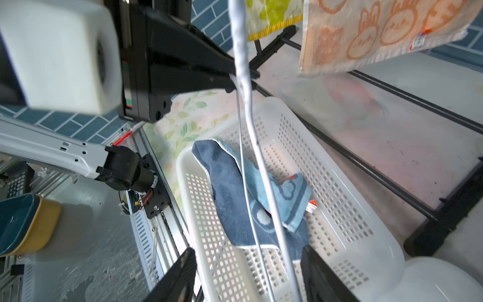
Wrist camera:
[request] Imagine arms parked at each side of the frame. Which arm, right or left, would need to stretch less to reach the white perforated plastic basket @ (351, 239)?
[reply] right
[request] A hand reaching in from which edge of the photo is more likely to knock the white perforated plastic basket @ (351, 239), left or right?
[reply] right
